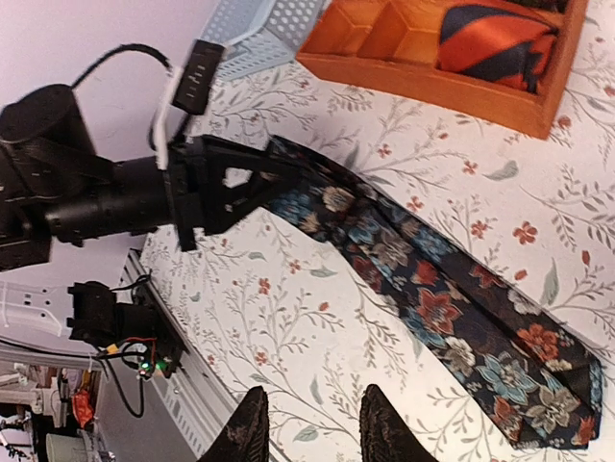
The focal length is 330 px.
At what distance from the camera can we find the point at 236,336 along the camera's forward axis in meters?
0.355

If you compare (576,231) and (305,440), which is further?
(305,440)

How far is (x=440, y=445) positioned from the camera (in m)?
0.191

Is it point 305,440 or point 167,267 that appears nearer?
point 305,440

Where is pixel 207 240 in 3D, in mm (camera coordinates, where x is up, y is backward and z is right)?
(-16, -440, -141)

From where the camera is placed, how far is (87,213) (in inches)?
7.98

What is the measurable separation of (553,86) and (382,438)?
225mm

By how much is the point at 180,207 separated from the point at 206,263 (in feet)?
0.777

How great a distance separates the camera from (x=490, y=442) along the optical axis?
170 mm

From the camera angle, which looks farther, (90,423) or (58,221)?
(90,423)

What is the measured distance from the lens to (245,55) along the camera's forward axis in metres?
0.418

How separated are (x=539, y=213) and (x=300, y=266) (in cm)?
21.9

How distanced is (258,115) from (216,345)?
307 millimetres

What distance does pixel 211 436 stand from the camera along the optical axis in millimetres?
338

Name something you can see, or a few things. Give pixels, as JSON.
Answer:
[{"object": "tie", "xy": [432, 309]}]

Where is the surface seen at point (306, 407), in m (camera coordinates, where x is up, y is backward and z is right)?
(-0.165, -0.273, -0.003)

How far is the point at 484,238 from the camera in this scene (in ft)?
0.703

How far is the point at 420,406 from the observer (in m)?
0.211
